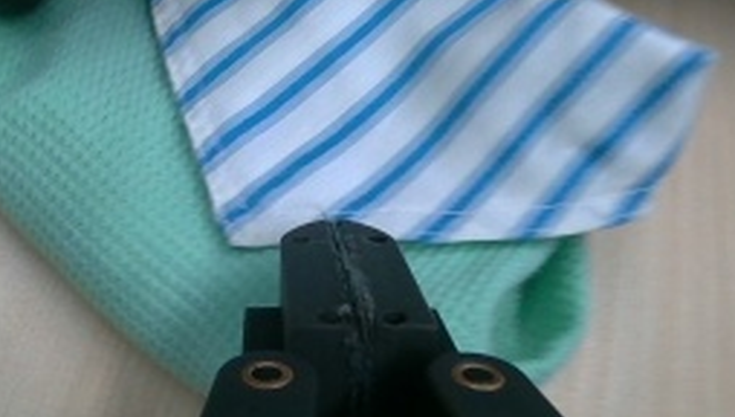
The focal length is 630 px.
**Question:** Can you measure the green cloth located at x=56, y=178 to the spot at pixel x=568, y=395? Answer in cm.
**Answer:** 12.4

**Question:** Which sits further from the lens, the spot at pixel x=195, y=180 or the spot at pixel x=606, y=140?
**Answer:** spot at pixel x=606, y=140

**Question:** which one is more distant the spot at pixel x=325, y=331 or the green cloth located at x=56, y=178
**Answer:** green cloth located at x=56, y=178

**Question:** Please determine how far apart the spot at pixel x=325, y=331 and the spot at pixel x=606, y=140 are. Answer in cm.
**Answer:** 10.9

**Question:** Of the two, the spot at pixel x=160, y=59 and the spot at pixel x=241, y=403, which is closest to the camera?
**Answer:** spot at pixel x=241, y=403

